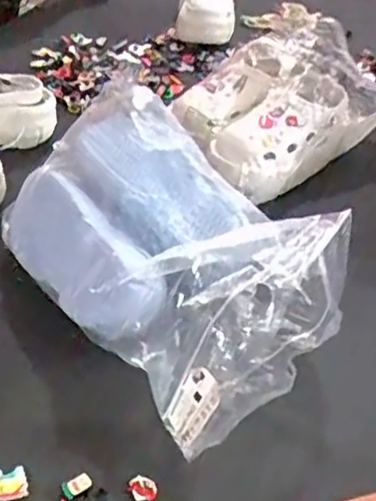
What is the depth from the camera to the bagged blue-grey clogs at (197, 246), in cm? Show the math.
Opposite edges: (33, 169), (287, 392)
Actual size parallel to the image plane ≈ 37.7 cm
Size in the image = sqrt((287 - 33)^2 + (392 - 169)^2) = 338 px
Focal length ≈ 630 px
Depth = focal length * actual size / size in the image = 630 * 37.7 / 338 = 70.3 cm
